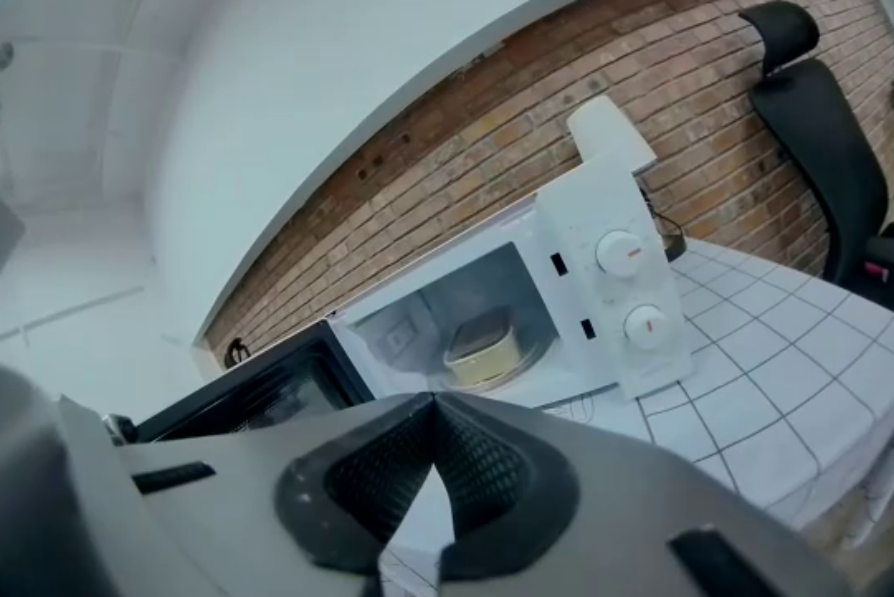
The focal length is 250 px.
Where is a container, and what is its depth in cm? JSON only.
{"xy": [485, 348], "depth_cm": 33.6}
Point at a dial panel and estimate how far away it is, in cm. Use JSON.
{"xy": [618, 295], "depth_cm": 19.2}
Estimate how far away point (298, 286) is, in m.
1.07
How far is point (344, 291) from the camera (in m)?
0.96
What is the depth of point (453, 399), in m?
0.10
